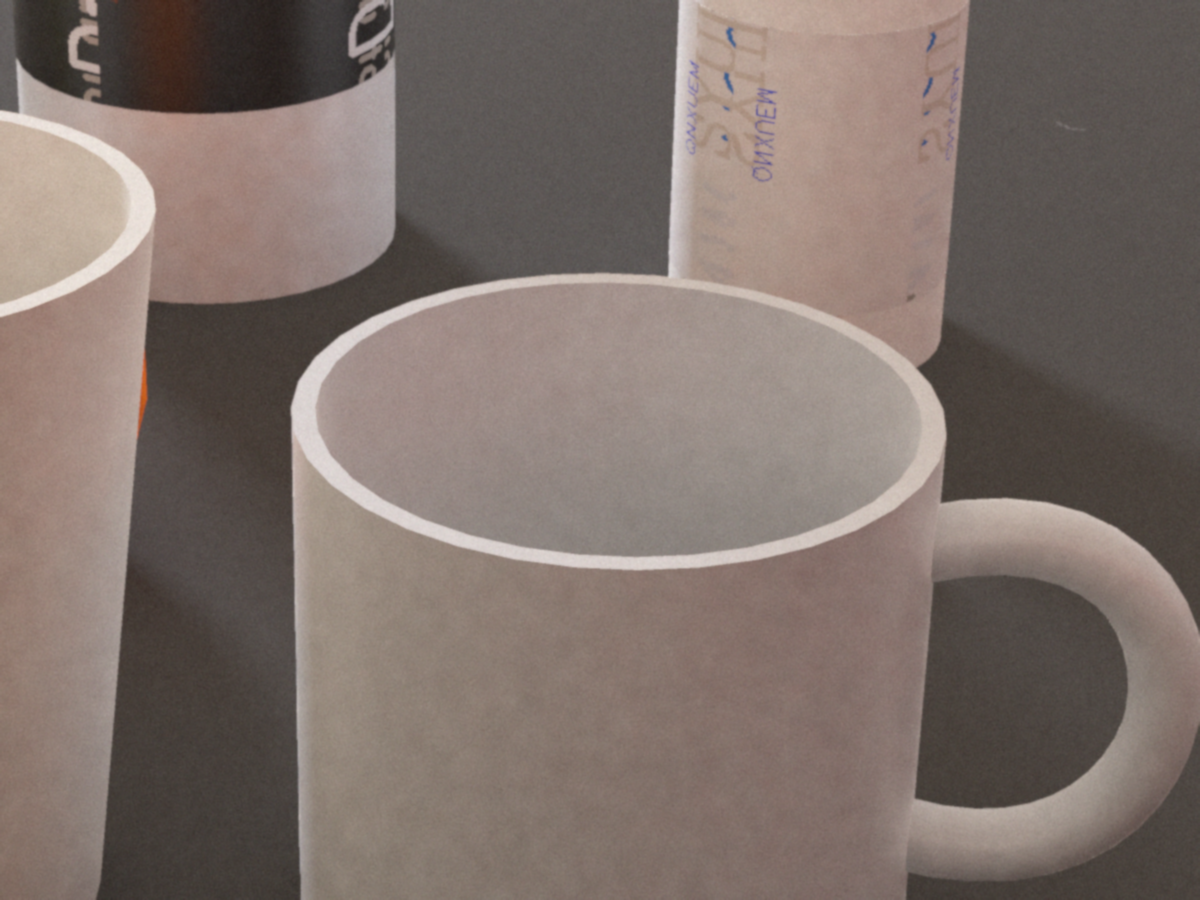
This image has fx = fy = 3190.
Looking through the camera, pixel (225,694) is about fifty centimetres away.
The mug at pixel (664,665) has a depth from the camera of thirty-eight centimetres.
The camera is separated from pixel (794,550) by thirty-eight centimetres.
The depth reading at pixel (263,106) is sixty-one centimetres.
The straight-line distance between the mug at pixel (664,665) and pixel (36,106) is twenty-nine centimetres.
